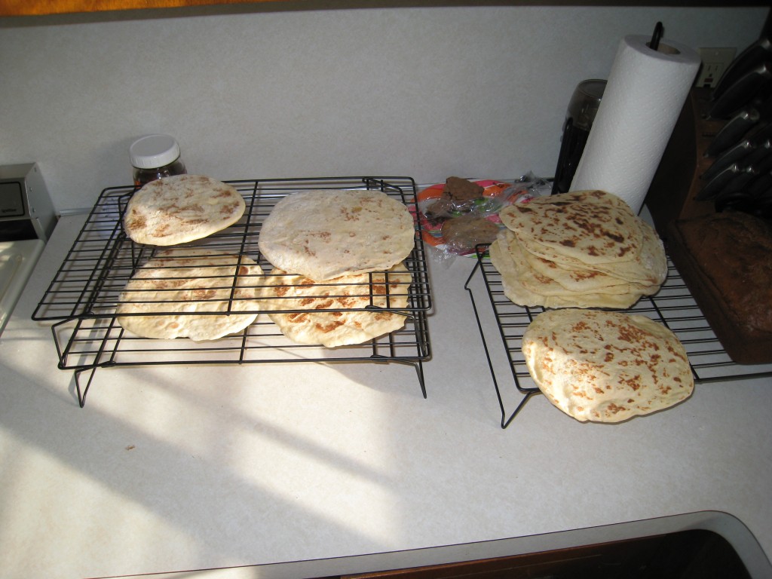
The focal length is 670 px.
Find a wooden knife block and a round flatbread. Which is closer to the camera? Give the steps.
Wooden knife block: pixel (683, 165), depth: about 87.1 cm
Round flatbread: pixel (606, 364), depth: about 72.7 cm
Compare the depths: 72.7 < 87.1
Closer to the camera: round flatbread
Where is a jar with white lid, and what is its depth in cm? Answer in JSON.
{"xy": [155, 158], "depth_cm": 84.8}
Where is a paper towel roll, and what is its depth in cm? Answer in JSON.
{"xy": [636, 117], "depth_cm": 81.5}
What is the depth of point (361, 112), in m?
0.949
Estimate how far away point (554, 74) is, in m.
0.938
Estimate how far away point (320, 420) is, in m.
0.752
